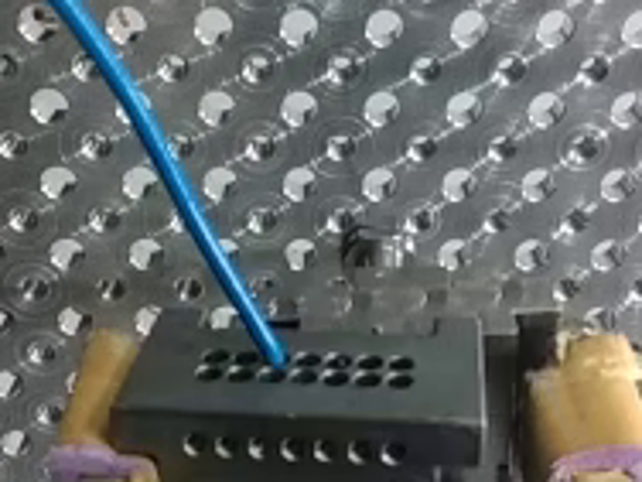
| the spot at pixel x=353, y=237 camera depth | 265 mm |
| straight-line distance the spot at pixel x=281, y=165 to the spot at pixel x=353, y=237 | 27 mm |
| the spot at pixel x=377, y=131 depth estimate | 252 mm |
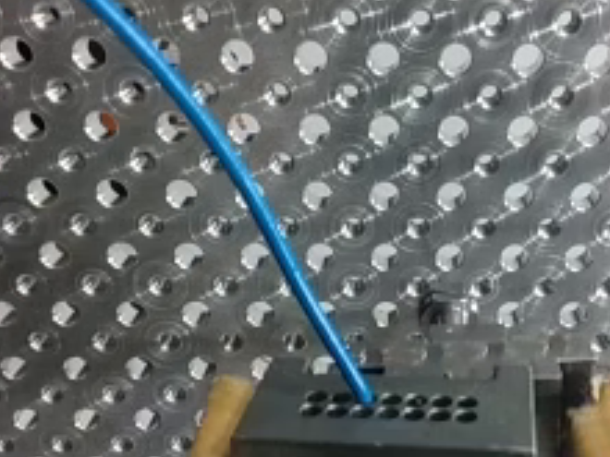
| the spot at pixel x=90, y=164 camera depth | 256 mm |
| straight-line distance the spot at pixel x=378, y=142 to the spot at pixel x=483, y=42 | 41 mm |
| the spot at pixel x=378, y=142 depth estimate | 244 mm |
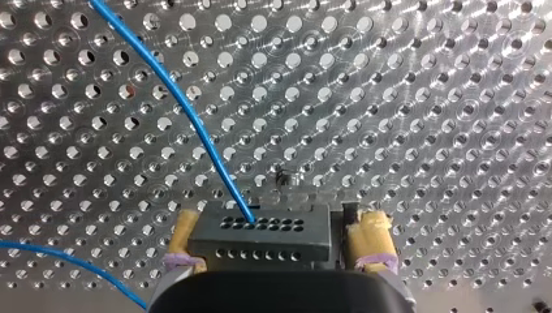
| the spot at pixel x=535, y=146 camera depth | 264 mm |
| straight-line distance the spot at pixel x=220, y=74 to the spot at pixel x=535, y=146 | 213 mm |
| the spot at pixel x=389, y=76 depth estimate | 239 mm |
